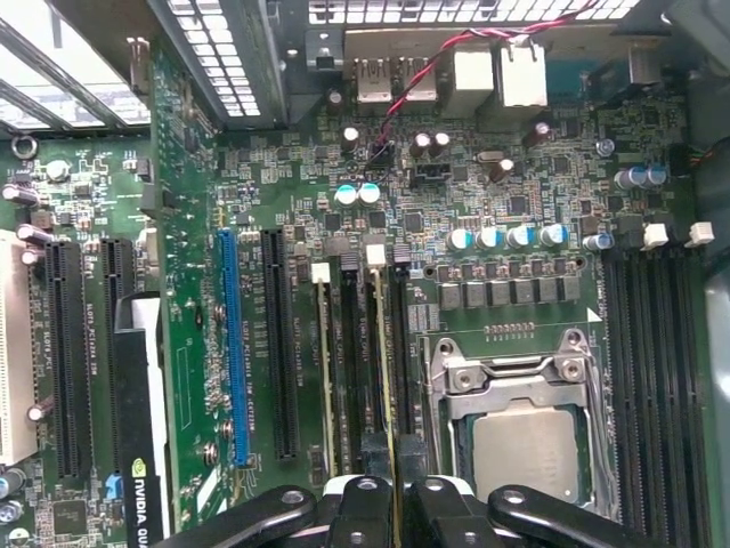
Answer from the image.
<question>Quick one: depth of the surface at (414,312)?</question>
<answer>188 millimetres.</answer>
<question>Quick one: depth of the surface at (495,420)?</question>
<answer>183 millimetres.</answer>
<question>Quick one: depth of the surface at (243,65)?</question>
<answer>135 millimetres.</answer>
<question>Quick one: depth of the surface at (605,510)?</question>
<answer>189 millimetres.</answer>
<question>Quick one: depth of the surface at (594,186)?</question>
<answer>196 millimetres.</answer>
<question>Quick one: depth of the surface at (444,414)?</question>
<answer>186 millimetres.</answer>
